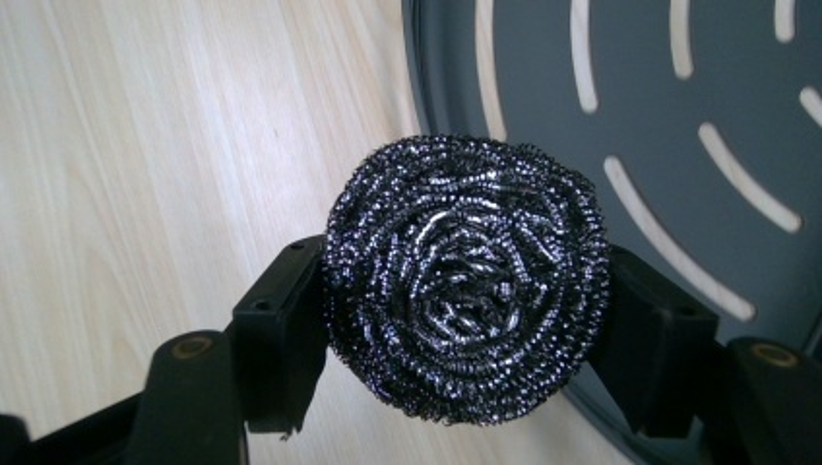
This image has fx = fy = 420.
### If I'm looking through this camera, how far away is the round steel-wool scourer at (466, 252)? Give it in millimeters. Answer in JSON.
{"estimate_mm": 64}

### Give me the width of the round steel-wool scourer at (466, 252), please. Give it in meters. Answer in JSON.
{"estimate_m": 0.045}

